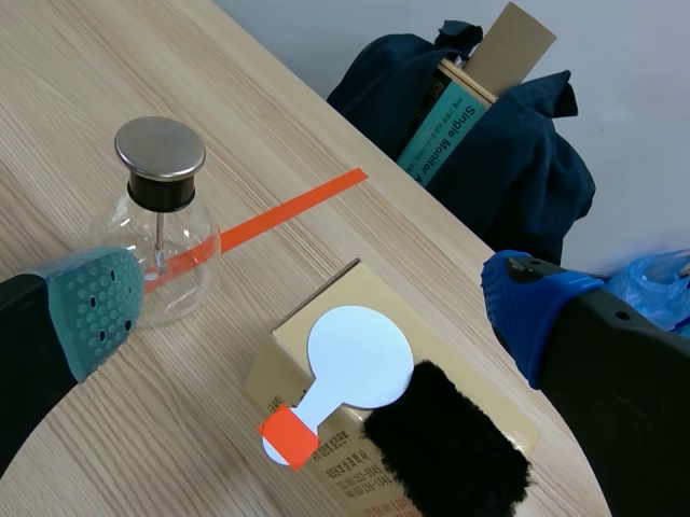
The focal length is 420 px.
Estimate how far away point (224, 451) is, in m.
0.303
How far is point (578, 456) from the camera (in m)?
0.409
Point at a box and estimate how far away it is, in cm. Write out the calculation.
Pixel: (458, 96)
Endpoints: (439, 66), (486, 109)
Size in pixels = sqrt((486 - 439)^2 + (109 - 66)^2) = 64 px
Real size: about 8.9 cm
Distance = focal length * real size / size in pixels = 420 * 8.9 / 64 = 58.4 cm
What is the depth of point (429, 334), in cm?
29.8
